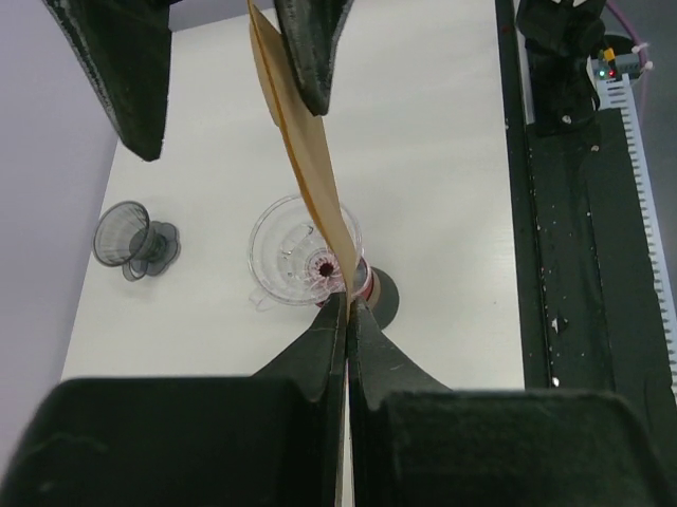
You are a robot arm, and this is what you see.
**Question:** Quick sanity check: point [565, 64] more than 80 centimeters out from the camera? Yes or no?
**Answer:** no

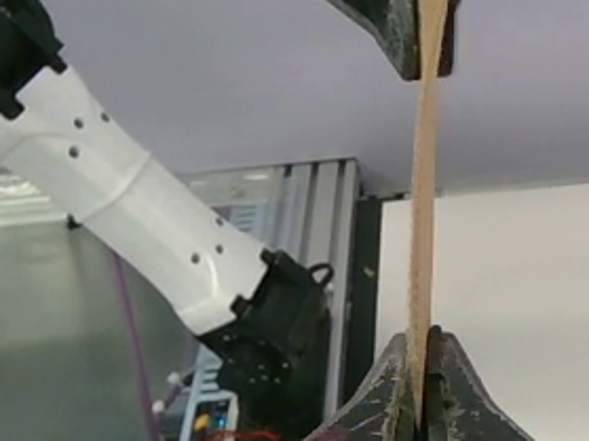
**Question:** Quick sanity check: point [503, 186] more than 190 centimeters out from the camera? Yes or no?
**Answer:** no

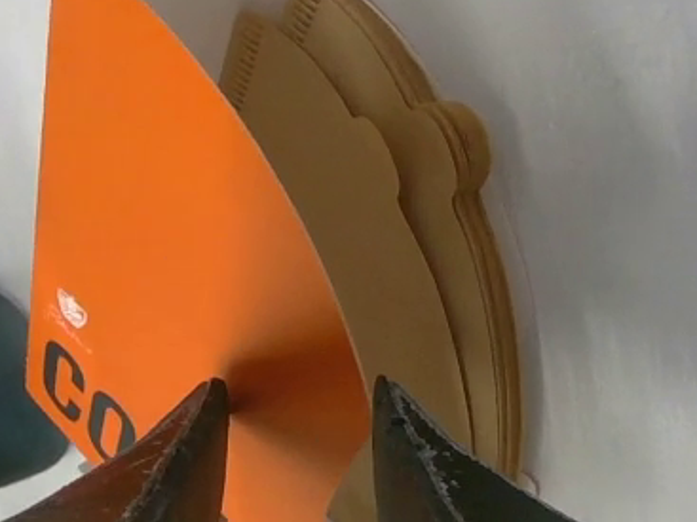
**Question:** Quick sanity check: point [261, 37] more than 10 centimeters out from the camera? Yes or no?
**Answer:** yes

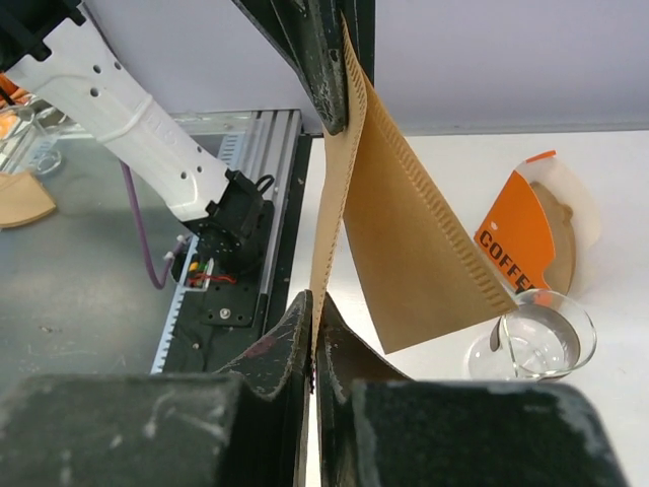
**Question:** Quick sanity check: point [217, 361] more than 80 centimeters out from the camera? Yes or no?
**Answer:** no

